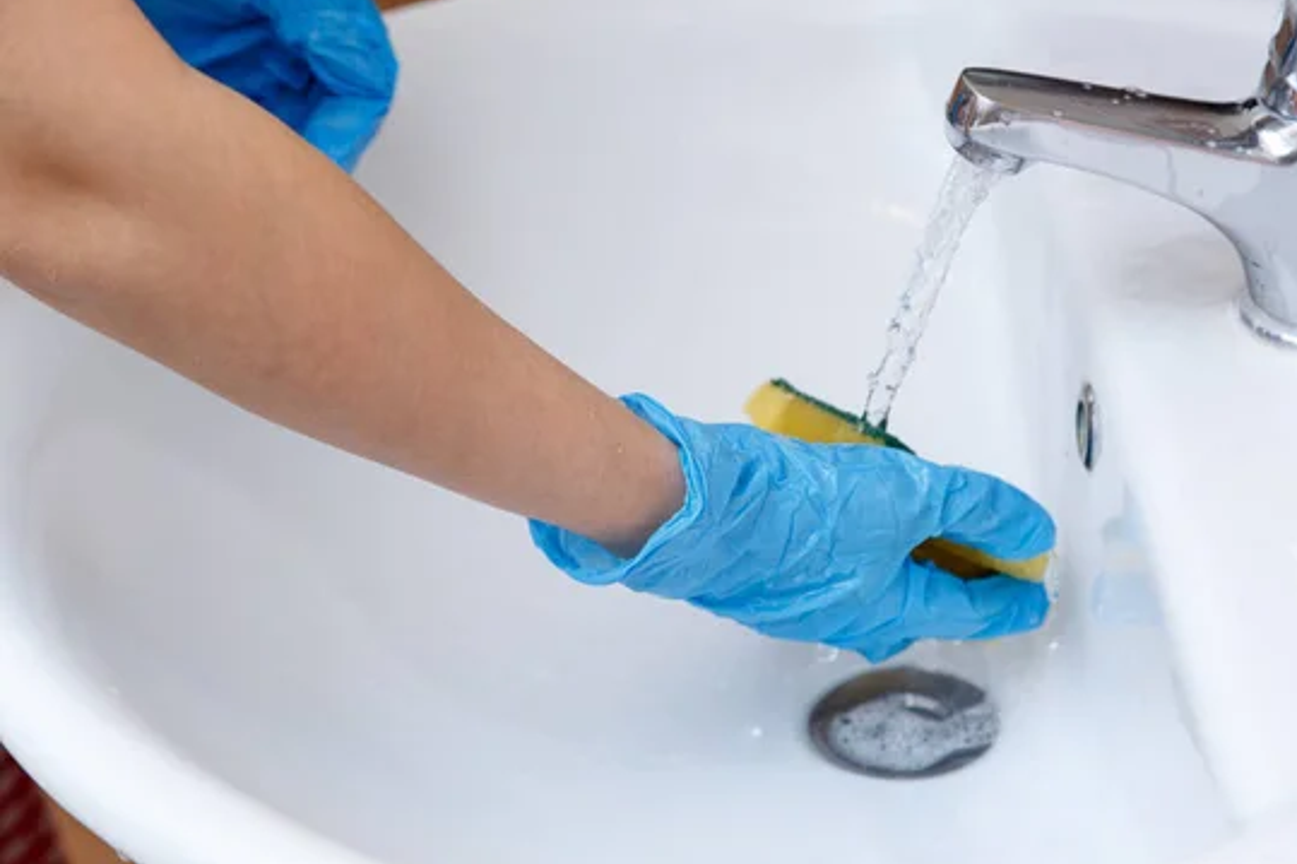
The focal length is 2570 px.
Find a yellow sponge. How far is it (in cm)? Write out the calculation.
Position in the image: (853, 429)
Edge pixels: (764, 386), (1040, 581)
Size in the image = √((1040 - 764)² + (581 - 386)²) = 338 px
True size ≈ 11.7 cm
Distance = focal length · true size / size in the image = 2570 · 11.7 / 338 = 89.0 cm
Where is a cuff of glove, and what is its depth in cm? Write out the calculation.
Position in the image: (658, 545)
Edge pixels: (581, 581), (691, 434)
Size in the image = √((691 - 581)² + (581 - 434)²) = 184 px
True size ≈ 5.7 cm
Distance = focal length · true size / size in the image = 2570 · 5.7 / 184 = 79.6 cm
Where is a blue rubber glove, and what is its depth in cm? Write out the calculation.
Position in the image: (821, 542)
Edge pixels: (532, 523), (1043, 552)
Size in the image = √((1043 - 532)² + (552 - 523)²) = 512 px
True size ≈ 16.6 cm
Distance = focal length · true size / size in the image = 2570 · 16.6 / 512 = 83.3 cm
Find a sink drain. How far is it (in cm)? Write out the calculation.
Position in the image: (903, 723)
Edge pixels: (809, 725), (997, 720)
Size in the image = √((997 - 809)² + (725 - 720)²) = 188 px
True size ≈ 6.6 cm
Distance = focal length · true size / size in the image = 2570 · 6.6 / 188 = 90.2 cm
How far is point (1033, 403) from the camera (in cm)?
95.3
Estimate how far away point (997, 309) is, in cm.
99.4
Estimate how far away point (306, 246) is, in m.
0.68
